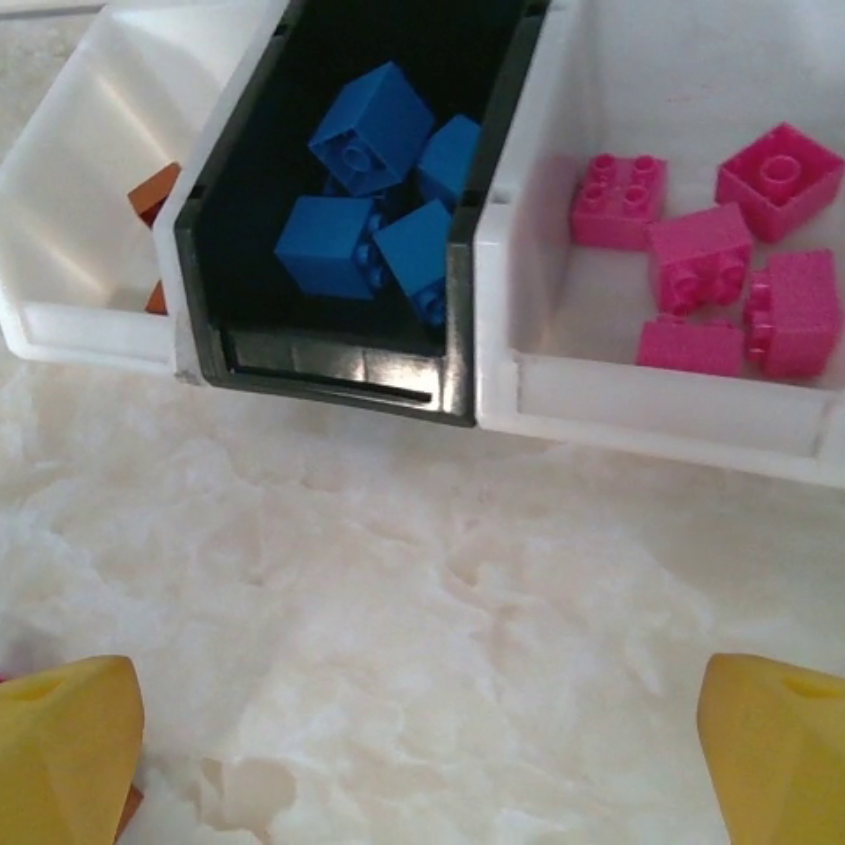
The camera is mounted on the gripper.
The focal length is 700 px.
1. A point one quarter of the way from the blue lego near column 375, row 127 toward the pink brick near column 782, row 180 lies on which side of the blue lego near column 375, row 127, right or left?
right
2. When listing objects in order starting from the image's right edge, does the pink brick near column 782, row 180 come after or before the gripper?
before
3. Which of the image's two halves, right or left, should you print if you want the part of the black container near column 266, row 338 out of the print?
right
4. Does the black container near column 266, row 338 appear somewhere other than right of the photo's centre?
yes
